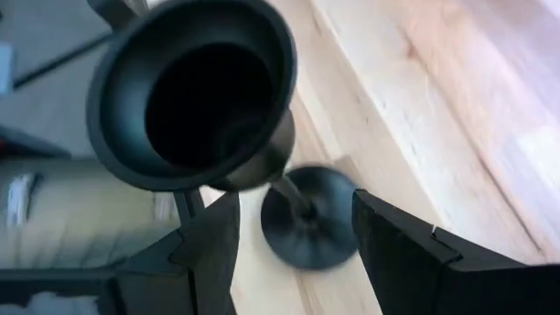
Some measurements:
Q: Tell me the distance from the viewpoint to the spot at pixel (316,88). Tell me briefly.
A: Around 9.0 inches.
Q: Identify the one closer to the camera: the spot at pixel (557,243) or the spot at pixel (70,61). Tell me briefly.
A: The spot at pixel (557,243) is nearer.
Q: What's the depth to the spot at pixel (298,96)? Tell me briefly.
A: 9.0 inches or so.
Q: Please tell me the depth of the spot at pixel (386,255) as seen from the camera. Tell me briefly.
A: About 3.2 inches.
Q: From where this photo was taken, how far away is the spot at pixel (534,138)? Tell me briefly.
A: 7.4 inches or so.
Q: What's the depth to the spot at pixel (500,46)? Tell me briefly.
A: Looks like 8.1 inches.
